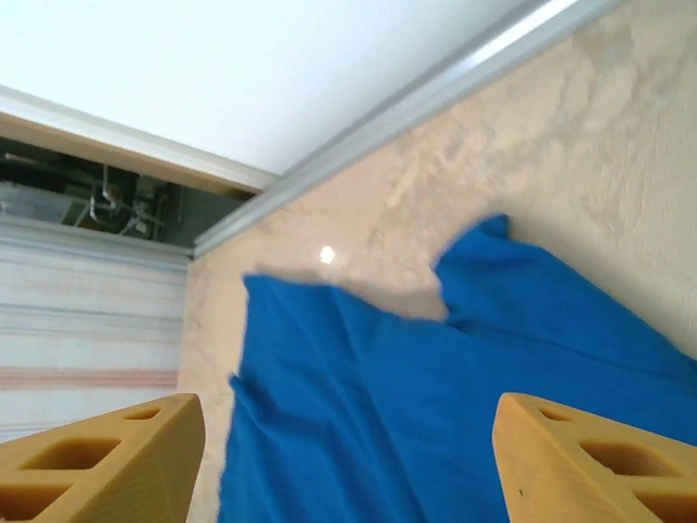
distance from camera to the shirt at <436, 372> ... 32.4 centimeters
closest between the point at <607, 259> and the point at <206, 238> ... the point at <607, 259>
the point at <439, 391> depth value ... 31.9 centimeters
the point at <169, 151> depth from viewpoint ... 65.5 centimeters
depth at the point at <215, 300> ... 72.0 centimeters
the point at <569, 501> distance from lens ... 6.5 centimeters
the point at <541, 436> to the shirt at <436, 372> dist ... 26.0 centimeters
